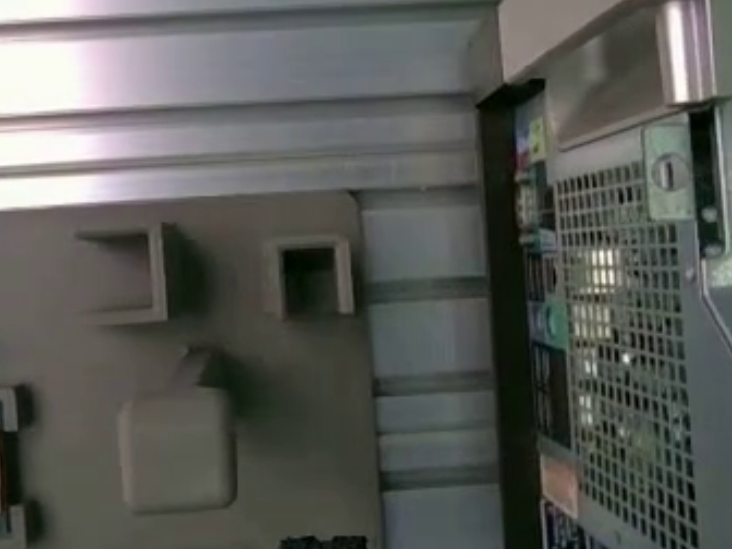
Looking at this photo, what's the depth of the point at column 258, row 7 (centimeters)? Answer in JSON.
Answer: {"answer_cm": 36.1}
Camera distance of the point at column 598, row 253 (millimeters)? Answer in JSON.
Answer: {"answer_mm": 287}
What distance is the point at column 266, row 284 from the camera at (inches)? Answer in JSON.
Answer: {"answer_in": 14.1}
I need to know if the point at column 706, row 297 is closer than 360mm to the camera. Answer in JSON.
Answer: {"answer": true}
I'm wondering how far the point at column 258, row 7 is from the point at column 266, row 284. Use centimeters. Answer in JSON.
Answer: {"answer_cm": 11.8}
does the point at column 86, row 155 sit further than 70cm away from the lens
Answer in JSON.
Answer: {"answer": false}
